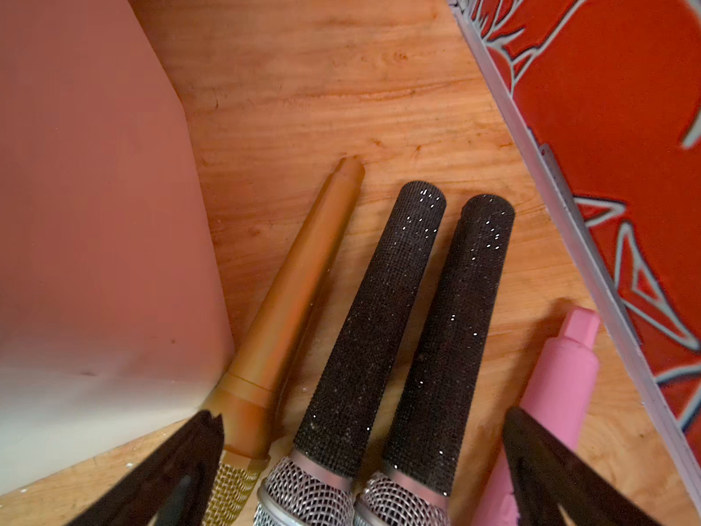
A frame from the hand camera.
Compute the lateral displacement of the black glitter microphone near 404,497 from the center of the fingertips. Measure in mm. Leave out the unit. Count right as positive.
22
